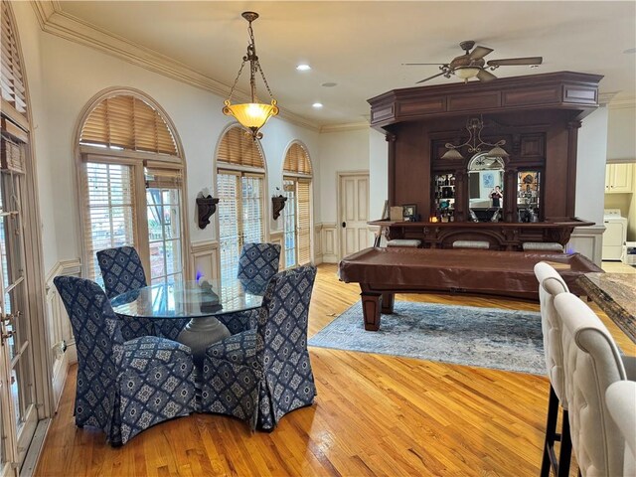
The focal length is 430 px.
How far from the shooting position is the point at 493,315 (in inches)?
198

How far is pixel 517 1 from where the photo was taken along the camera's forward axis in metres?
3.34

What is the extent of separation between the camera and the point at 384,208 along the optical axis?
7.50m

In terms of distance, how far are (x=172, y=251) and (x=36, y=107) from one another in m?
2.18

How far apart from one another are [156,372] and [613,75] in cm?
629

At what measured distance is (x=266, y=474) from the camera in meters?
2.23

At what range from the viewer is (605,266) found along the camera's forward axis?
8.52m

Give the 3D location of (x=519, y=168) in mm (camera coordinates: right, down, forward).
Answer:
(3039, -1058, 6430)

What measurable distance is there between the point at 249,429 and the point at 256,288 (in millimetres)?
1199

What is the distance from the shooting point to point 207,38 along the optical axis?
159 inches

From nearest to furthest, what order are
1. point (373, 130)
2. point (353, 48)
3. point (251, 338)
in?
point (251, 338)
point (353, 48)
point (373, 130)

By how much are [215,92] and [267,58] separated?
1219 mm

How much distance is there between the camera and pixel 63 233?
3.59 m

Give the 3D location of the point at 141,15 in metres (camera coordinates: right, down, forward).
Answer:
(-1.46, -1.85, 3.53)

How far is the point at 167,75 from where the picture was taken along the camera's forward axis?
15.5 feet

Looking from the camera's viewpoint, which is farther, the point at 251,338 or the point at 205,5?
the point at 205,5

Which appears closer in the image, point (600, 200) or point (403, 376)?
point (403, 376)

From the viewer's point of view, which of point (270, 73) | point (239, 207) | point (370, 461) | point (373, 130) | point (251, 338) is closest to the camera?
point (370, 461)

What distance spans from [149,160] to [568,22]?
4205 mm

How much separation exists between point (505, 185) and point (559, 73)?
6.18 feet

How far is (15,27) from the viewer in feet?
8.29

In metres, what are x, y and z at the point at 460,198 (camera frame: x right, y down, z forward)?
(2.24, -0.63, 6.68)

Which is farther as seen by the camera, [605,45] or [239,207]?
[239,207]
